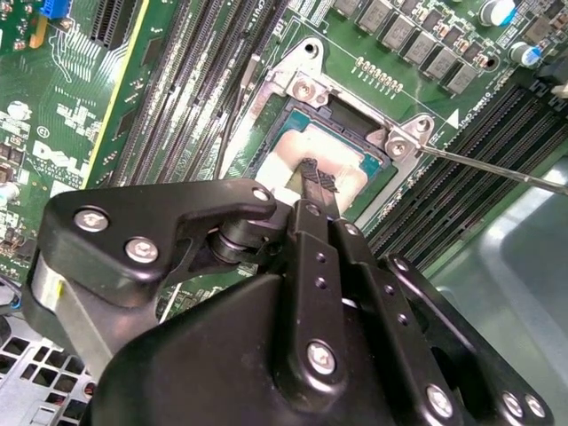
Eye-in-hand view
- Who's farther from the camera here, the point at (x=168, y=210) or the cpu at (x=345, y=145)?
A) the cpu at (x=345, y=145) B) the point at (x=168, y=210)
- A)
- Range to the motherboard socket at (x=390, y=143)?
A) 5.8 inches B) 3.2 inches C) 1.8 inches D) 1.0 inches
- A)
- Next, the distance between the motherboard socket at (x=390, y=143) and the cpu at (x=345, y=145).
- 0.7 inches
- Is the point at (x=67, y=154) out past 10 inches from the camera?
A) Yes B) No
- B)
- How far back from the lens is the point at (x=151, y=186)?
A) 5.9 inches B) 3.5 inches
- B)
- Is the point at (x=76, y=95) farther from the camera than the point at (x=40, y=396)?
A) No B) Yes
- A)
